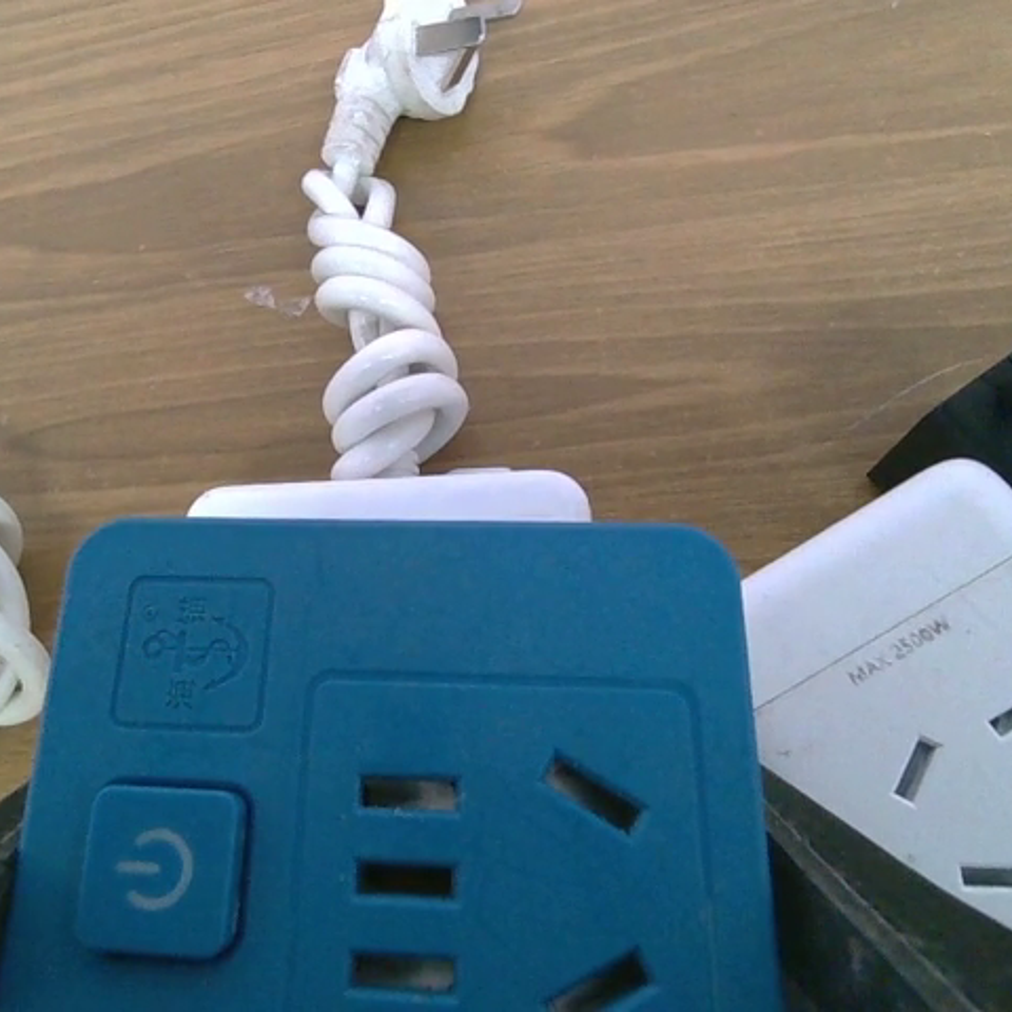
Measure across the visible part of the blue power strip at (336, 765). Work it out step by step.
Actual size ≈ 5.9 cm
Endpoints: (36, 765), (755, 765)
Size in pixels = 755 - 36 = 719 px
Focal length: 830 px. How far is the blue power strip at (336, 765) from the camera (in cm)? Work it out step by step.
Distance = focal length * actual size / size in pixels = 830 * 5.9 / 719 = 6.8 cm
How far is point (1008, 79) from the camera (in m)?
0.181
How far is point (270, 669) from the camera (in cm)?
7.0
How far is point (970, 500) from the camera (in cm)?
10.7
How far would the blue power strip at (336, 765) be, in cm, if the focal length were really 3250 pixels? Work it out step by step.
Distance = focal length * actual size / size in pixels = 3250 * 5.9 / 719 = 26.7 cm
